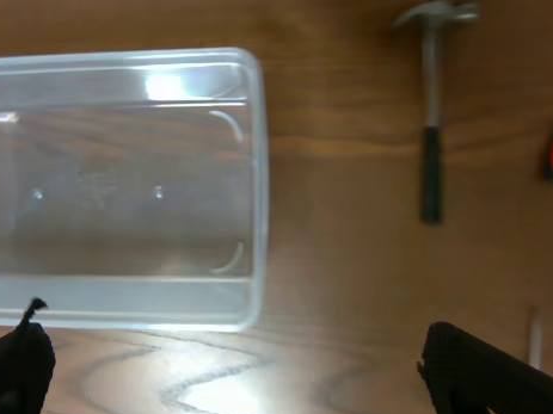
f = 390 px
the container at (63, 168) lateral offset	left by 164 mm
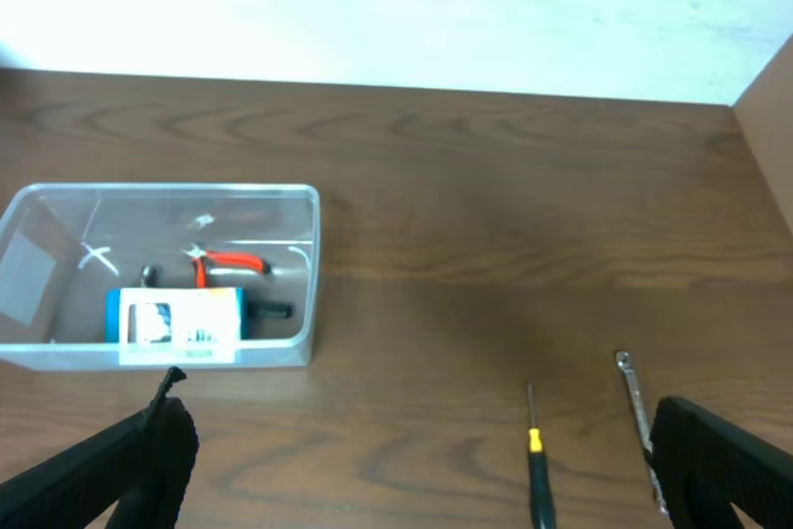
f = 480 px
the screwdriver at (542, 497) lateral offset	right by 116 mm
